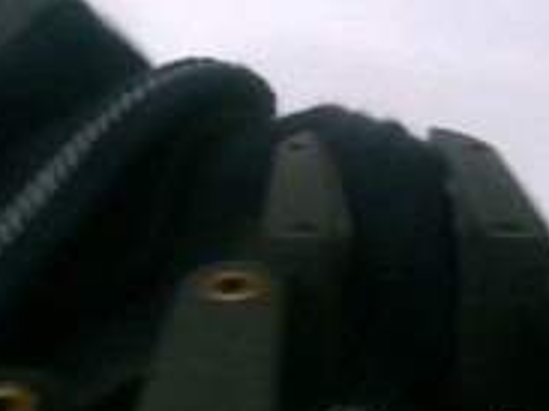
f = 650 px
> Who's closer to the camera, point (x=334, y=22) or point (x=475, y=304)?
Should be point (x=475, y=304).
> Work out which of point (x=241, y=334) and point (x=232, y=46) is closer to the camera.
Point (x=241, y=334), I think.
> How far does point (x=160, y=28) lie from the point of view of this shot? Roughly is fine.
Approximately 21 centimeters.
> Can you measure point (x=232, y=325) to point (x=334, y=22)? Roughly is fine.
Straight line: 16 centimeters.
